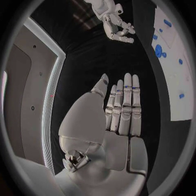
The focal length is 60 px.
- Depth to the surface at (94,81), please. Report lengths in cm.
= 75.5
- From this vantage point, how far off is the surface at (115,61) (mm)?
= 728
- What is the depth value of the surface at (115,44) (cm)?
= 80.9
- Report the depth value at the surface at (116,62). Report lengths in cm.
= 71.7
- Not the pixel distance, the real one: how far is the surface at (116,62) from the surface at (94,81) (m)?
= 0.393
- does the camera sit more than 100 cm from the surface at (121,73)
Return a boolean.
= False
